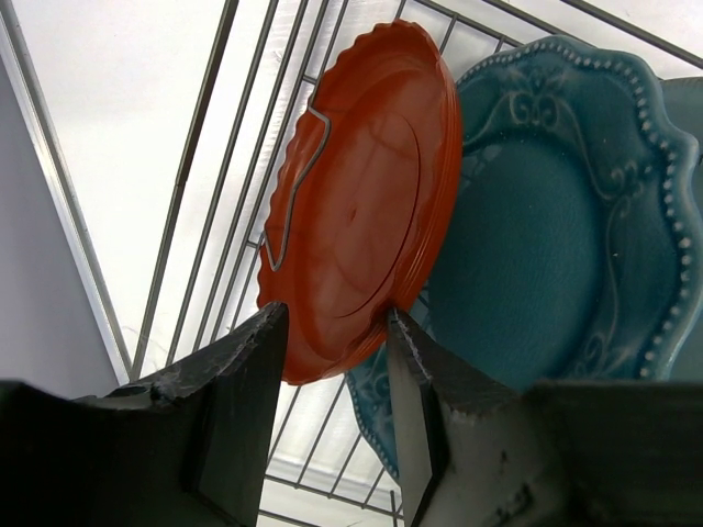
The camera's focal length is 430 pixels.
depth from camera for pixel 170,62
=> ~266 mm
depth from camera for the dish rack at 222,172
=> ~289 mm
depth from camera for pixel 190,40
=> ~262 mm
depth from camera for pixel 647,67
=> ~133 mm
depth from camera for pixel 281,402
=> ~353 mm
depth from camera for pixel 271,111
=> ~276 mm
